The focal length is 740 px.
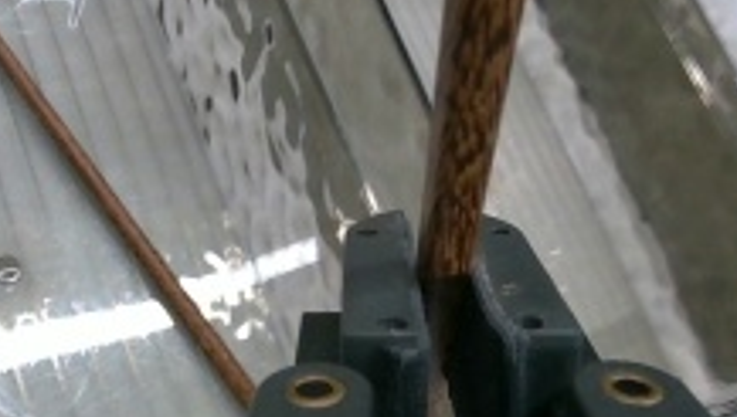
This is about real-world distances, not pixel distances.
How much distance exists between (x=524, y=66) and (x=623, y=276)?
11.5 cm

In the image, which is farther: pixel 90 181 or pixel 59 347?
pixel 90 181

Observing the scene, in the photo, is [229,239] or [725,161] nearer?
[229,239]

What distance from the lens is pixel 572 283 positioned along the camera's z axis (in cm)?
32.6

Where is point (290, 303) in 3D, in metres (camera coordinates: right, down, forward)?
(-0.025, 0.030, 0.233)

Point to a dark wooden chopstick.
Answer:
[487, 18]

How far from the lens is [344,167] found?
0.197 metres

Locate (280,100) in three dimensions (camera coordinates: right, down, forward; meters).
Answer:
(-0.026, -0.032, 0.216)

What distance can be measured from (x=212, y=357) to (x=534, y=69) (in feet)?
0.757

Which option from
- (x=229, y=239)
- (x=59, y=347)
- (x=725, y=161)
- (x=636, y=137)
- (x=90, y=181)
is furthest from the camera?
(x=636, y=137)

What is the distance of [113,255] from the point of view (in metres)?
0.227

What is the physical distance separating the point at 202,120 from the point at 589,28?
20.1 cm

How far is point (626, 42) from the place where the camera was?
13.50 inches

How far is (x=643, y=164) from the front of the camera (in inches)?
13.35

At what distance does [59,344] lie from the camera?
0.209 meters

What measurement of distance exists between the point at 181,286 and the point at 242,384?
36 millimetres

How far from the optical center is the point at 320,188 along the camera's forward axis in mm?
207

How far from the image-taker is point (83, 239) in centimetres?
22.5
